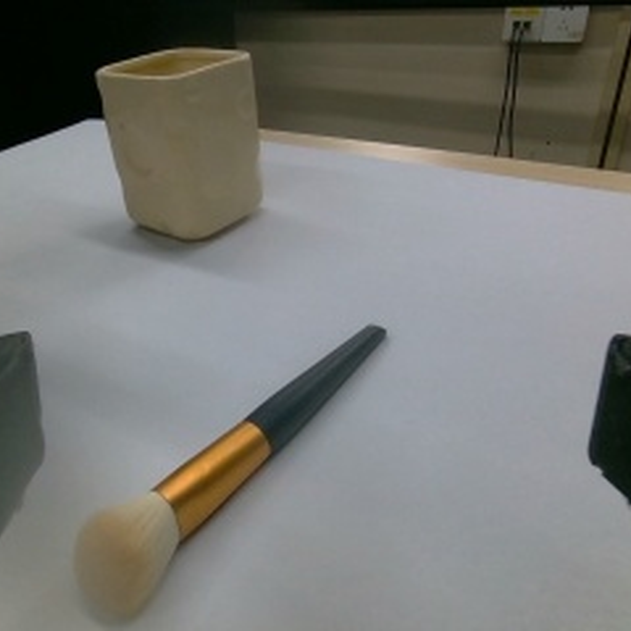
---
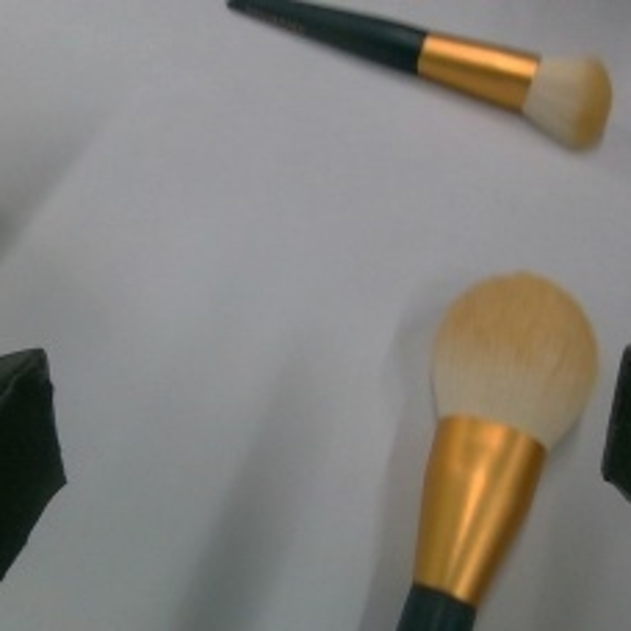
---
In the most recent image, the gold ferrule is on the right.
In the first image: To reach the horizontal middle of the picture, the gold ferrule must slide right.
